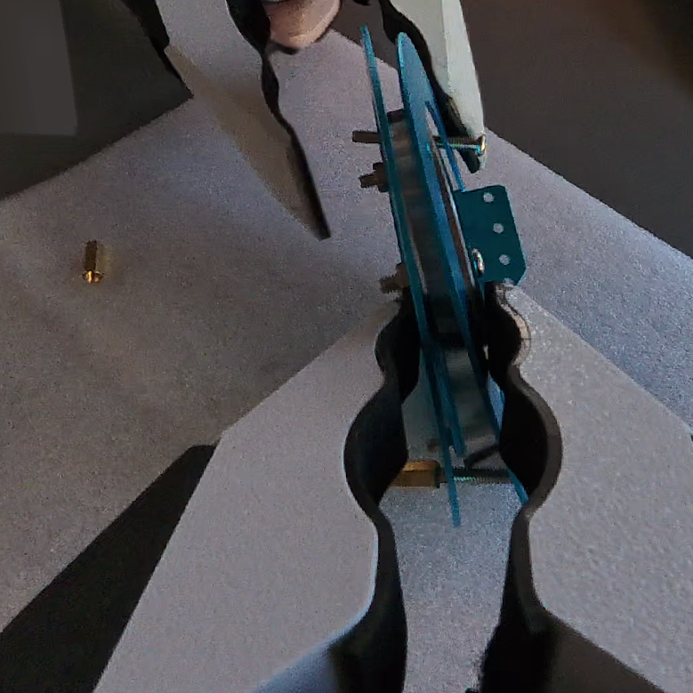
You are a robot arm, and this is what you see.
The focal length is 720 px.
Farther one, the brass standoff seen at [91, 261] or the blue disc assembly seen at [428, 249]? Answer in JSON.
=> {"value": "brass standoff"}
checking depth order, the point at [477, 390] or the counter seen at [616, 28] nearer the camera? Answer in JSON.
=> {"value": "point at [477, 390]"}
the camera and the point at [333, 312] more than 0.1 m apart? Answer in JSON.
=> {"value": true}
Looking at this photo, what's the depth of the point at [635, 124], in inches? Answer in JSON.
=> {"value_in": 11.4}
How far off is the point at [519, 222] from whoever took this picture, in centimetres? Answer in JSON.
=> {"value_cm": 26.4}
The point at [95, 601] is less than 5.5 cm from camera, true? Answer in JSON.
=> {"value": false}
